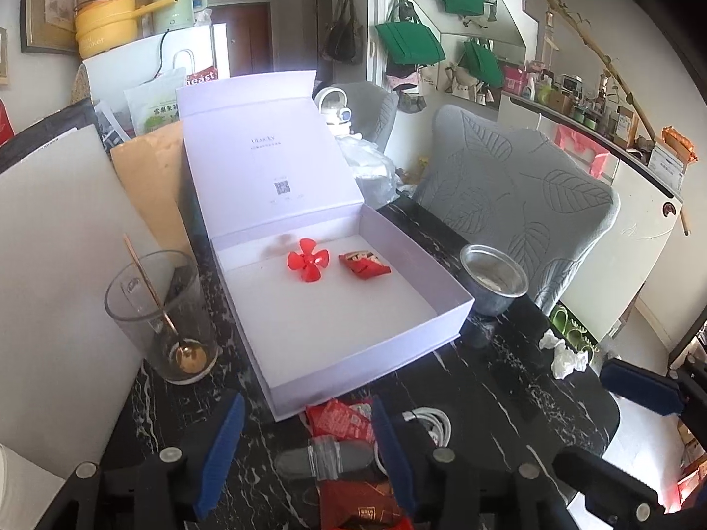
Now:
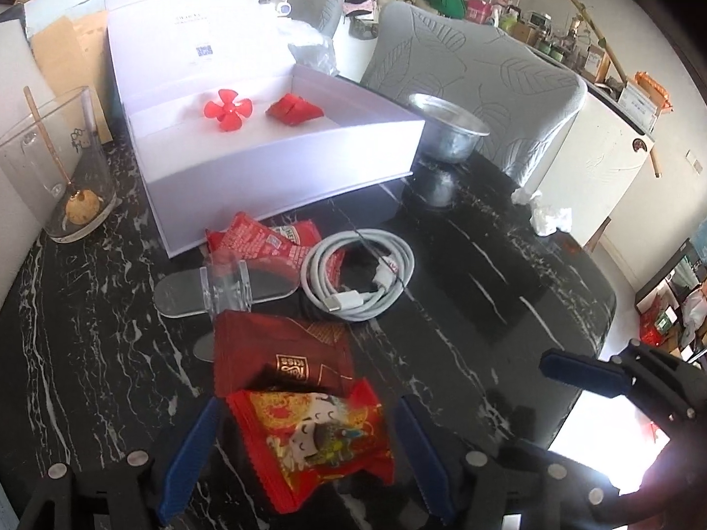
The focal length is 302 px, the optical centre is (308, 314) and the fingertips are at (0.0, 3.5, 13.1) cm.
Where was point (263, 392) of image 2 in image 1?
out of view
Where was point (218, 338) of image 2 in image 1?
[323, 498]
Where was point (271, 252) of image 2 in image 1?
[354, 431]
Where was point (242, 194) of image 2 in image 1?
[334, 382]
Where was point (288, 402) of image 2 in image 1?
out of view
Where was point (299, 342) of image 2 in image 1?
[370, 497]
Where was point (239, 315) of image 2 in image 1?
[336, 483]
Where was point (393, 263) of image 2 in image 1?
[435, 436]
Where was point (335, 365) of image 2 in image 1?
[390, 508]
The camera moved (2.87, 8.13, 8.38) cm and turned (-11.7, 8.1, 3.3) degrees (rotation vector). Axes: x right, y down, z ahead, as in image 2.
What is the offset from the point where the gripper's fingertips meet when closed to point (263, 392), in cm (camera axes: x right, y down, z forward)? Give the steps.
Match in image 1: out of view, so can't triangulate
Depth by eye ≈ 11.6 cm
Right of the camera = (x - centre x) × depth / focal length = (263 - 308) × 11.6 / 302 = -1.7 cm
Down from the camera = (y - centre y) × depth / focal length = (392 - 314) × 11.6 / 302 = 3.0 cm
From the fingertips = (right, down, depth) - fingertips = (-1.7, 3.0, 11.6) - (0.0, 3.5, 13.1) = (-1.7, -0.5, -1.5) cm
Is that point where the fingertips would close? yes
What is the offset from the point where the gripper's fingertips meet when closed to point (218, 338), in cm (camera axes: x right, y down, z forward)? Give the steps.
Match in image 1: (323, 498)
Lens distortion: too large to triangulate
Depth by eye ≈ 12.9 cm
Right of the camera ≈ -4.0 cm
Down from the camera ≈ 1.1 cm
From the fingertips = (right, down, depth) - fingertips = (-4.0, 1.1, 12.9) - (0.0, 3.5, 13.1) = (-4.0, -2.4, -0.2) cm
Is that point where the fingertips would close? no
